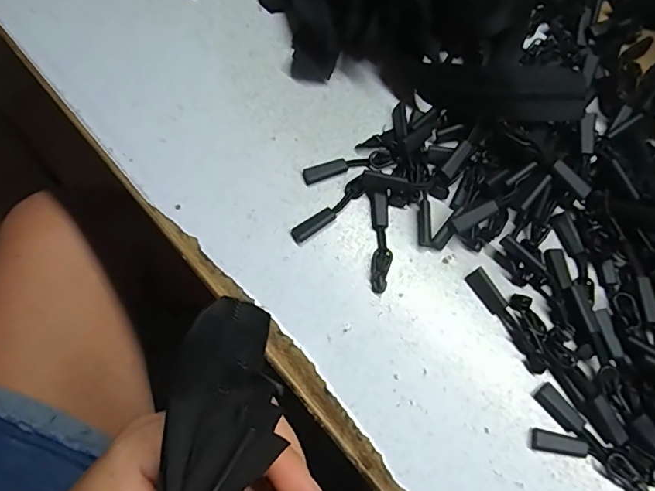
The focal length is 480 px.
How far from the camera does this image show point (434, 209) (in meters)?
0.26

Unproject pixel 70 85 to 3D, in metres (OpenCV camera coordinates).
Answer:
(-0.152, -0.095, 0.285)

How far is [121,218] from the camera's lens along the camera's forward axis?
40.5cm

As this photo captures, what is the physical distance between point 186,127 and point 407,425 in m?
0.20

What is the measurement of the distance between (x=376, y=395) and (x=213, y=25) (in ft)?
0.79

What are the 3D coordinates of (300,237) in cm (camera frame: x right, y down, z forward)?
(-1.4, -0.4, 25.2)

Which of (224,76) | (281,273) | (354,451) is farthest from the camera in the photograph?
(224,76)

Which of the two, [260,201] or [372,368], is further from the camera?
[260,201]

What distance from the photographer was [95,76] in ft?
0.94

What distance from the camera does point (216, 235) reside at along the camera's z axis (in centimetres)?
25.4

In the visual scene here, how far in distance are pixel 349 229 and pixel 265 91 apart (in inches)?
3.93

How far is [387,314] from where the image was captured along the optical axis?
0.24 metres

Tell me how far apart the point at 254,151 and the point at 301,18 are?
3.58 inches

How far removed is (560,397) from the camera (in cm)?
22.6

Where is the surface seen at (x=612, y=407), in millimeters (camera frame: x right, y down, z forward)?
(132, 75, 223)

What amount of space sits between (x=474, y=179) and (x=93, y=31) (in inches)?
9.74

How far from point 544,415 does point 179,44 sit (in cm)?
28.9

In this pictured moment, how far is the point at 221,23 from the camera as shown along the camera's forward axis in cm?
30.1

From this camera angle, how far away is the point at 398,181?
258 mm

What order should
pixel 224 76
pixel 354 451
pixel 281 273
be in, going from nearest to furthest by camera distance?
1. pixel 354 451
2. pixel 281 273
3. pixel 224 76

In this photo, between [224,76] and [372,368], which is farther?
[224,76]

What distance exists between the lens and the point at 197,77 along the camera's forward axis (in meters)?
0.29

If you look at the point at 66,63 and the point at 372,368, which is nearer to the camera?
the point at 372,368
